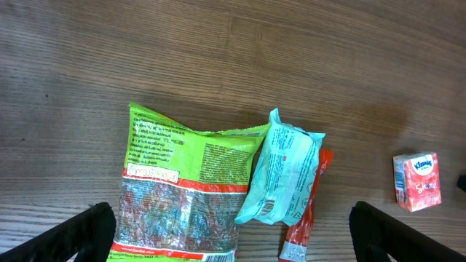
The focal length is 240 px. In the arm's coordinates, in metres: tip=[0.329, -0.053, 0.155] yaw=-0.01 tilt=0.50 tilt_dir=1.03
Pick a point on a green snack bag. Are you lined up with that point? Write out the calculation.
Green snack bag: at (186, 171)
Going straight down, the gripper lands at: (194, 161)
Gap right in the picture ≈ -0.008 m
Gap up in the picture ≈ -0.010 m
Picture right, in the arm's axes = (cos(yaw), sin(yaw)) = (cos(-0.01), sin(-0.01)) = (1.000, -0.010)
Picture up, in the arm's axes = (-sin(yaw), cos(yaw)) = (0.010, 1.000)
Move = gap right · picture right + gap up · picture up = -0.008 · (1.000, -0.010) + (-0.010) · (0.010, 1.000) = (-0.008, -0.010) m
Goal = tip + move = (0.329, -0.053) + (-0.008, -0.010) = (0.321, -0.063) m
Distance to move = √((-0.008)² + (-0.010)²) = 0.013 m
Lined up (within 0.02 m)? 0.013 < 0.02, so yes
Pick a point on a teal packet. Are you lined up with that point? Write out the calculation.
Teal packet: at (275, 203)
Going straight down, the gripper lands at: (194, 161)
Gap right in the picture ≈ 0.083 m
Gap up in the picture ≈ -0.046 m
Picture right, in the arm's axes = (cos(yaw), sin(yaw)) = (cos(-0.01), sin(-0.01)) = (1.000, -0.010)
Picture up, in the arm's axes = (-sin(yaw), cos(yaw)) = (0.010, 1.000)
Move = gap right · picture right + gap up · picture up = 0.083 · (1.000, -0.010) + (-0.046) · (0.010, 1.000) = (0.083, -0.047) m
Goal = tip + move = (0.329, -0.053) + (0.083, -0.047) = (0.412, -0.100) m
Distance to move = √(0.083² + (-0.047)²) = 0.095 m
Lined up (within 0.02 m)? 0.095 ≥ 0.02, so no
